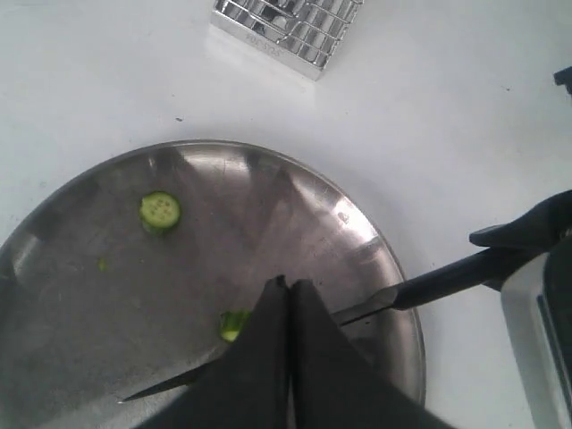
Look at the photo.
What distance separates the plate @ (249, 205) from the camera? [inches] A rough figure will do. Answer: ~12 inches.
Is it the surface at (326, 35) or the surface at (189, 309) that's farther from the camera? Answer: The surface at (326, 35).
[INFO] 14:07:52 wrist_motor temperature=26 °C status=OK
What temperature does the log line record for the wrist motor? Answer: The log line records a wrist motor temperature of 26 °C.
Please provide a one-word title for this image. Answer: Kitchenware
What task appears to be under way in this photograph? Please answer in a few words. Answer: Handling food with a utensil
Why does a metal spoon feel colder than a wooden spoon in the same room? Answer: Metal conducts heat away from the hand faster than wood does.
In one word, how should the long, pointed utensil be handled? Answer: Carefully
